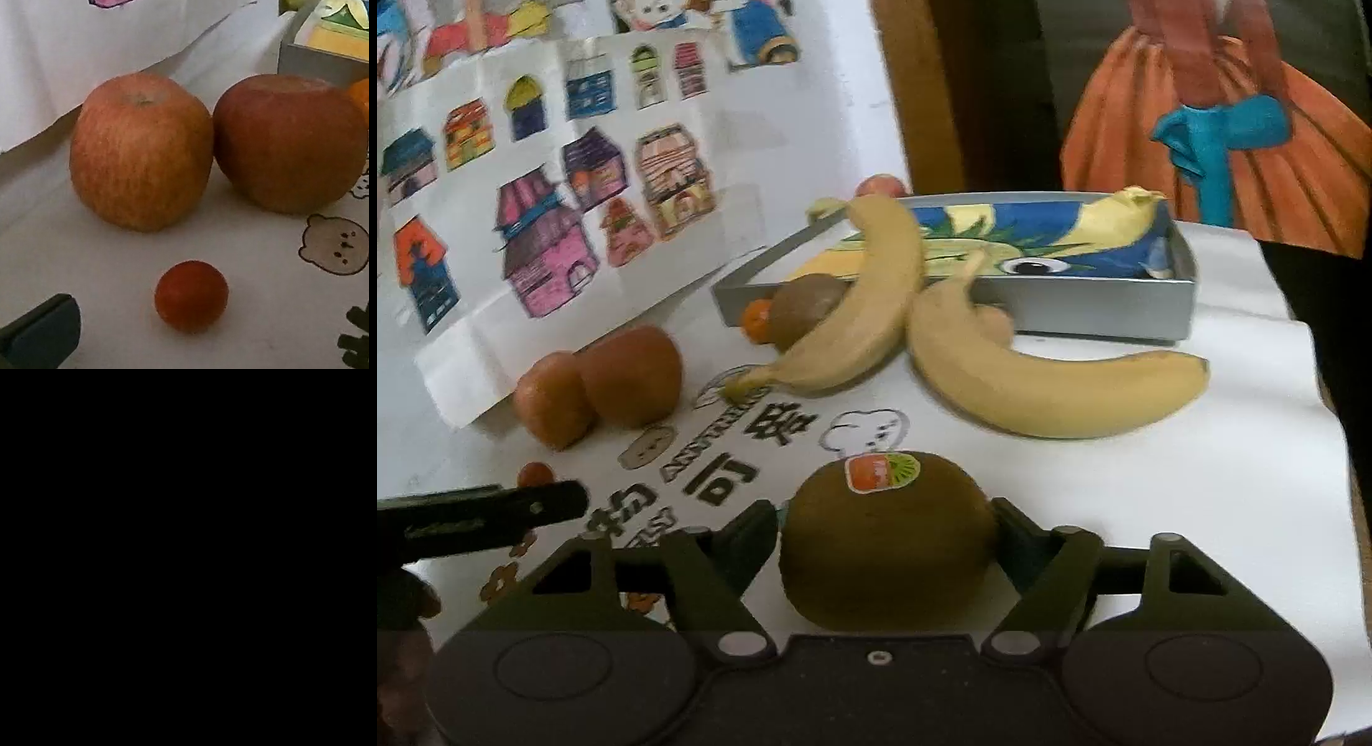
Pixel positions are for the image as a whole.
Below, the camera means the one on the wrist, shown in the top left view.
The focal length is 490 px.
> How far off is the small red fruit near column 190, row 295 from the darker apple near column 289, row 144? [inches]
Estimated: 2.9 inches.
> Width across the small red fruit near column 190, row 295, please. [inches]
Around 1.0 inches across.
> which one closer to camera, the darker apple near column 289, row 144 or the small red fruit near column 190, row 295?
The small red fruit, by the look of it.
> The lighter apple near column 139, row 151 less wide than 3.1 inches?
yes
